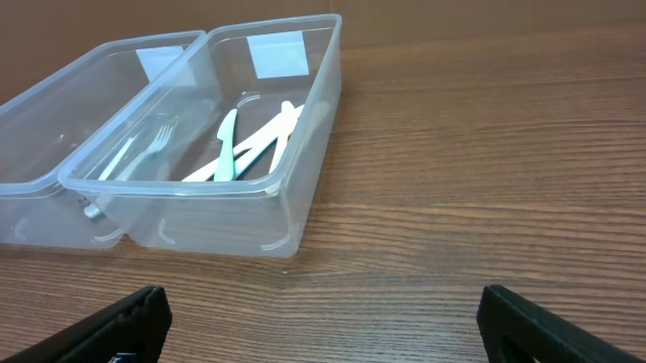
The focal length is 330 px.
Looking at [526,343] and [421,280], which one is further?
[421,280]

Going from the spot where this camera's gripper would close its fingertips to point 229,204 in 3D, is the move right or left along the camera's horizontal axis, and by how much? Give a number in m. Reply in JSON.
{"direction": "left", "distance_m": 0.061}

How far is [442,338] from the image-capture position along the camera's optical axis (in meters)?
0.213

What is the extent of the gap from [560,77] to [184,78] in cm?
46.9

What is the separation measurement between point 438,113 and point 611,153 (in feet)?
0.553

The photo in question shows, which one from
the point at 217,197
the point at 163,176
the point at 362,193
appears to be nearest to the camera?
the point at 217,197

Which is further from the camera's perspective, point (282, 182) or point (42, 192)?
point (42, 192)

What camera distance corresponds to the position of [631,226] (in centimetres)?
24.8

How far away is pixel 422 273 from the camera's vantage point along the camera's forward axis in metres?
0.248

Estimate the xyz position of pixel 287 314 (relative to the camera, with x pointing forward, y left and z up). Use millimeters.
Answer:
(244, 24, -100)

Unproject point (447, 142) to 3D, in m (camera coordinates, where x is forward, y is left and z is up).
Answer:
(0.355, -0.138, 0.041)

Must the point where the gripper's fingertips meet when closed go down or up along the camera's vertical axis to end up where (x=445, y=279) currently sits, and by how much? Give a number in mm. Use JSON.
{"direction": "down", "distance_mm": 39}

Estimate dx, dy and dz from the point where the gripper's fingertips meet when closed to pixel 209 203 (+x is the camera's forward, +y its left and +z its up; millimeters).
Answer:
(130, 76, 19)

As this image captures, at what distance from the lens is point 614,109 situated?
1.143 ft

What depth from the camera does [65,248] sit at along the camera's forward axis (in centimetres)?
33.3

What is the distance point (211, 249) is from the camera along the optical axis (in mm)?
287

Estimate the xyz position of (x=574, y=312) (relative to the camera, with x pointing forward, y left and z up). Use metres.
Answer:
(0.211, -0.166, -0.086)

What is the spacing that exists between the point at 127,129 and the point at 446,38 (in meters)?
0.500

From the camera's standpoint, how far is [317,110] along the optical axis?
289mm

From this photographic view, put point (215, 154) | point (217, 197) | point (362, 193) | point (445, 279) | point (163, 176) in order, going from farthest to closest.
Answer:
point (215, 154) > point (163, 176) > point (362, 193) > point (445, 279) > point (217, 197)

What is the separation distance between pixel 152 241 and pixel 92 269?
6.9 centimetres

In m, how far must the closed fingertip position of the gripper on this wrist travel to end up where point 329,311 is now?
0.158

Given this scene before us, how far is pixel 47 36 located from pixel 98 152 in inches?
23.60

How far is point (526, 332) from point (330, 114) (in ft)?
1.078

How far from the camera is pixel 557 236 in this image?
25.2cm

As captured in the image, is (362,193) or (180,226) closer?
(180,226)

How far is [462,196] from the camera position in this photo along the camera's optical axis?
11.69 inches
